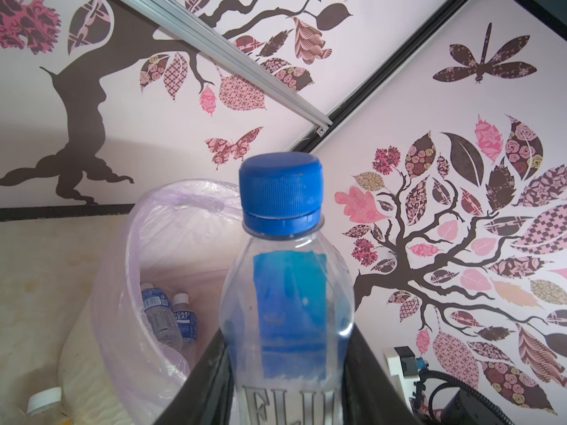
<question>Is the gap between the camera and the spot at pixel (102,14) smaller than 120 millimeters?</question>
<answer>No.</answer>
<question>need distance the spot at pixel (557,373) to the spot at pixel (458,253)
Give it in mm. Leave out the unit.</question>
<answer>320</answer>
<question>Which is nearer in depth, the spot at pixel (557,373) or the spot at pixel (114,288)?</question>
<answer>spot at pixel (114,288)</answer>
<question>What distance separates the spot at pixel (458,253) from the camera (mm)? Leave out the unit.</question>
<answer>679</answer>
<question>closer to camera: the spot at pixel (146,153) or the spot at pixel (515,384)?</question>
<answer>spot at pixel (146,153)</answer>
